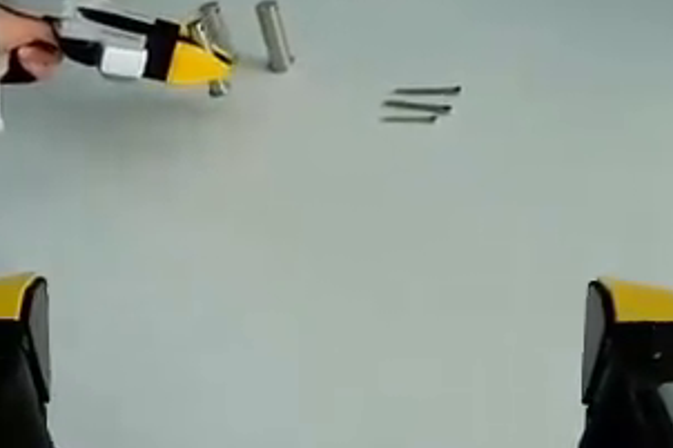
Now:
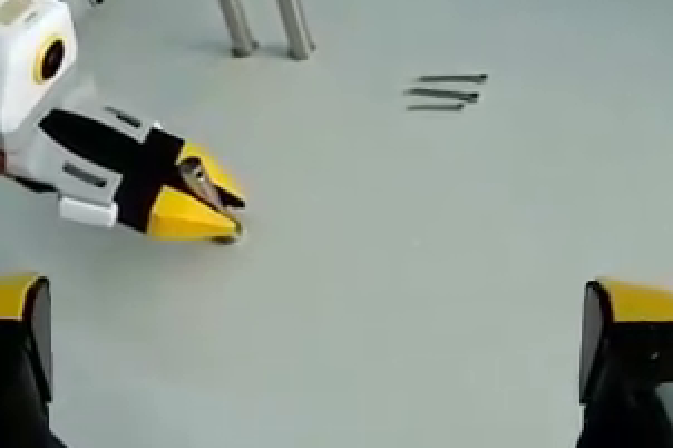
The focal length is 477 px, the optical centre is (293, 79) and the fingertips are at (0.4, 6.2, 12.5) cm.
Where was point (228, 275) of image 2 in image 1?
[214, 282]
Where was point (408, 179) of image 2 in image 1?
[385, 188]
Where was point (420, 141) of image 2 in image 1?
[399, 152]
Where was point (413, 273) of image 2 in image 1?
[390, 278]
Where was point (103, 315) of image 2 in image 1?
[93, 324]
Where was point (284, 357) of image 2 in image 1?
[268, 361]
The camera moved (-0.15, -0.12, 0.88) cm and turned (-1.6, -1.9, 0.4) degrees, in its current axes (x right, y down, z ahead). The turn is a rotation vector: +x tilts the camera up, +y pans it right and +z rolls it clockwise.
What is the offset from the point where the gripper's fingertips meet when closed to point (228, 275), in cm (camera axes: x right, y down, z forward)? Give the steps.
Match in image 1: (214, 282)
Lens distortion: too large to triangulate
Depth by eye ~ 25.4 cm
Right of the camera ~ -3.7 cm
Down from the camera ~ 11.2 cm
Offset = (right, down, depth) - fingertips = (-3.7, 11.2, 25.4) - (0.4, 6.2, 12.5) = (-4.1, 5.0, 12.9) cm
Between the fingers? no
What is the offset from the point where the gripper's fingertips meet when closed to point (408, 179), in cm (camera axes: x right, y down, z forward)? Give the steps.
Match in image 1: (385, 188)
Lens distortion: small
With the camera's turn undone = (385, 188) rotated by (1.6, 1.9, -0.4) degrees = (402, 174)
Disparity in x = 402 - 408 = -6 px, too small to triangulate
Depth by eye ~ 28.1 cm
Right of the camera ~ 7.1 cm
Down from the camera ~ 6.1 cm
Offset = (right, down, depth) - fingertips = (7.1, 6.1, 28.1) - (0.4, 6.2, 12.5) = (6.7, -0.1, 15.6) cm
Between the fingers? no
